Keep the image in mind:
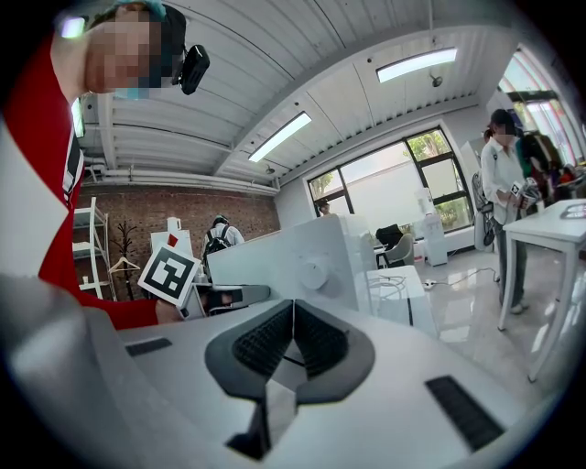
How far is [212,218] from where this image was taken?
256.6cm

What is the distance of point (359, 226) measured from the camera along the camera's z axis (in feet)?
0.847

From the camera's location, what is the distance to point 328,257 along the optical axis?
0.561ft

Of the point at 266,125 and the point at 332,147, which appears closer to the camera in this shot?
the point at 266,125

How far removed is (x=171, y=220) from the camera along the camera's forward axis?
62.16 inches

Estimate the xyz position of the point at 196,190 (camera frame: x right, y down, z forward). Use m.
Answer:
(-1.941, -0.834, 2.374)

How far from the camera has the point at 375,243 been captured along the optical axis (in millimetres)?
2772

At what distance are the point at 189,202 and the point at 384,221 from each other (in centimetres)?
393.7

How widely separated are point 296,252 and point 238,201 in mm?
3282

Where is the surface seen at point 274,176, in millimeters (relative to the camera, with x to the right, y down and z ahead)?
(-521, -1515, 3544)

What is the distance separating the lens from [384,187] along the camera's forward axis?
8.399ft

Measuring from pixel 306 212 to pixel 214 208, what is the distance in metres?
2.130

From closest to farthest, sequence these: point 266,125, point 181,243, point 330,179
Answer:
point 181,243
point 266,125
point 330,179

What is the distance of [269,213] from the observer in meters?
3.780

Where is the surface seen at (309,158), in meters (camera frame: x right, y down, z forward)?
(0.387, -1.777, 3.046)

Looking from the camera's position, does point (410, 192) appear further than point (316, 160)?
No

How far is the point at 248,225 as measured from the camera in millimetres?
3198

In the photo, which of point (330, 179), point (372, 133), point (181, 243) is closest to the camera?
point (181, 243)

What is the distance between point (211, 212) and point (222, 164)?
96.9 cm

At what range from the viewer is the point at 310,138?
2.370m

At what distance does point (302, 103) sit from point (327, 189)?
2.034 metres

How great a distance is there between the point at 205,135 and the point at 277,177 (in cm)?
220.3

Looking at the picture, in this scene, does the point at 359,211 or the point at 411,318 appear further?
the point at 359,211
